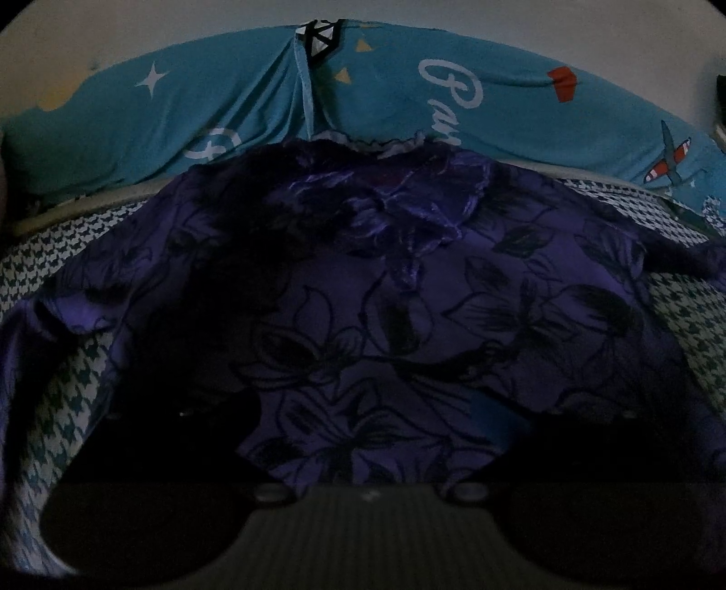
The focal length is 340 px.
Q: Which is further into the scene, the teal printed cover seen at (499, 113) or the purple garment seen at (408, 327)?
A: teal printed cover
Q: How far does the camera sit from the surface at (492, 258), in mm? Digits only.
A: 250
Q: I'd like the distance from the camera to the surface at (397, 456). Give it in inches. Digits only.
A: 6
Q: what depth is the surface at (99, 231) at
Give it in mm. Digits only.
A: 268
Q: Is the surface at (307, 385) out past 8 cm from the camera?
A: Yes.
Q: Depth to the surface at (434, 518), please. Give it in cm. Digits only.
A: 5
